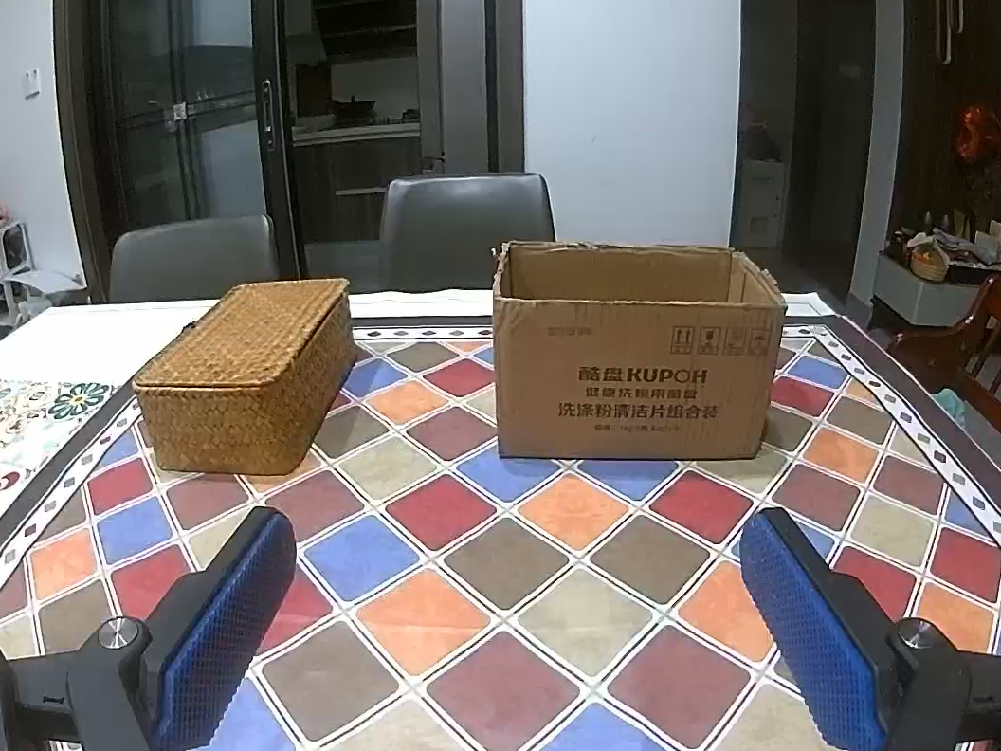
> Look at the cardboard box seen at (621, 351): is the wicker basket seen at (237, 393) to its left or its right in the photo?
Left.
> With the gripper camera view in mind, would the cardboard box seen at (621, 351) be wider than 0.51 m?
Nope.
